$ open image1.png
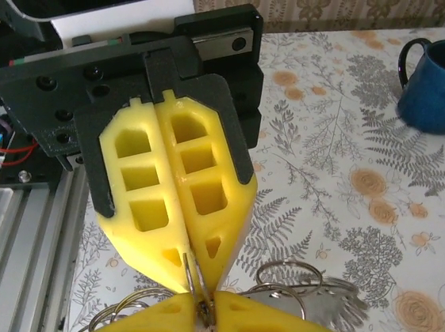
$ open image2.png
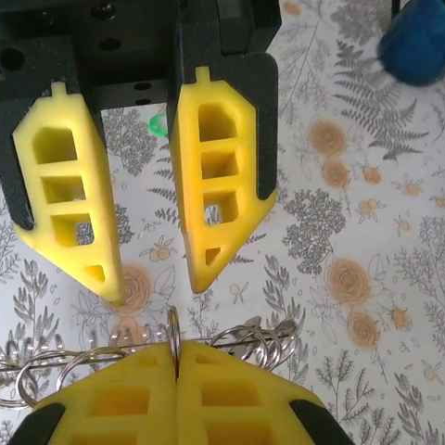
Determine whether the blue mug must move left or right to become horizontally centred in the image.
Left.

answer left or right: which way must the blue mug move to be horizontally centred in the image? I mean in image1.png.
Left.

